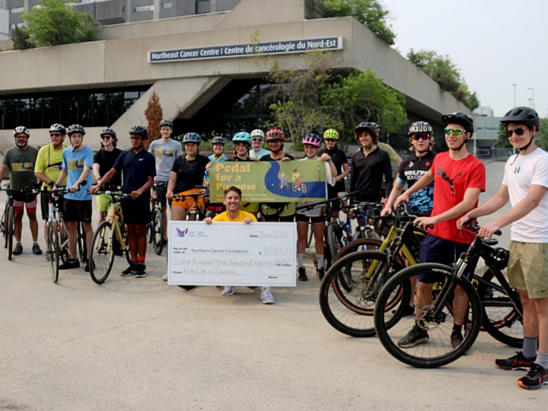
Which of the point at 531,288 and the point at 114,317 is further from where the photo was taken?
the point at 114,317

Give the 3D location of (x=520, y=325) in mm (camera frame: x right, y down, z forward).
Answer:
(2505, 1226, 5783)

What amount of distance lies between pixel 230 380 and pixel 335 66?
25.9 metres

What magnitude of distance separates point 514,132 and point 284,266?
126 inches

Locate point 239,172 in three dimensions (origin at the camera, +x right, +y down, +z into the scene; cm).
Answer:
(-46, -44, 764)

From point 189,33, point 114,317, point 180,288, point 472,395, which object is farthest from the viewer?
point 189,33

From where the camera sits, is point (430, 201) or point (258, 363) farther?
point (430, 201)

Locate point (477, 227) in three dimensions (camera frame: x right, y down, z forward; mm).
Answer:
(1766, 193, 4949)

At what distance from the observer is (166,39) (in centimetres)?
3347

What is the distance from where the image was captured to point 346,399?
13.4 ft

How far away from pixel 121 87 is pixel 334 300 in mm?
34424

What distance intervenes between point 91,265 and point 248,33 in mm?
25491

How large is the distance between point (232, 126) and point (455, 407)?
104ft

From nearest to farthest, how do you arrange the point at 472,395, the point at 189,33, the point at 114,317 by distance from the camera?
1. the point at 472,395
2. the point at 114,317
3. the point at 189,33

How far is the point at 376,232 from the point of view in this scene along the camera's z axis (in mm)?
6916

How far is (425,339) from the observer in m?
5.09

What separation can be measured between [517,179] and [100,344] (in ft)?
12.7

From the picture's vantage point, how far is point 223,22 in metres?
33.2

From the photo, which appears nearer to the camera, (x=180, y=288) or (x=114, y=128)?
(x=180, y=288)

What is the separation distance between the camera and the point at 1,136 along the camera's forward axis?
39.2 metres

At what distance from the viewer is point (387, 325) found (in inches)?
197

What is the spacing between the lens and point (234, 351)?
201 inches

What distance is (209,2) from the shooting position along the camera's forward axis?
197 ft
